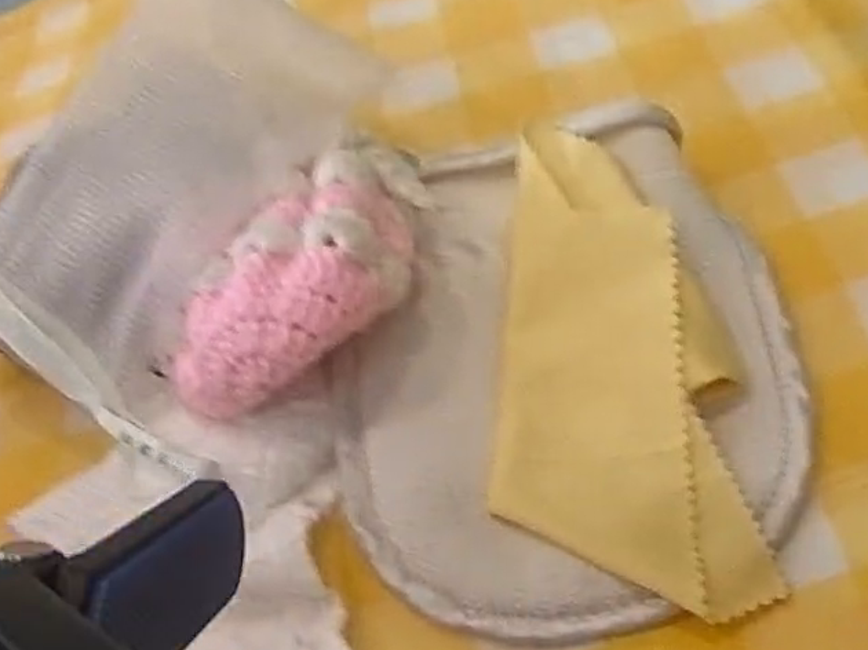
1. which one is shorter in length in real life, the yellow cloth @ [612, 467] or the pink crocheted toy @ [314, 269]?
the pink crocheted toy
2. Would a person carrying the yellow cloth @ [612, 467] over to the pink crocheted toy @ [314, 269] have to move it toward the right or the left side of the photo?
left
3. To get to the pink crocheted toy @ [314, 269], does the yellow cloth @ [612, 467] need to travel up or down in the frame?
up
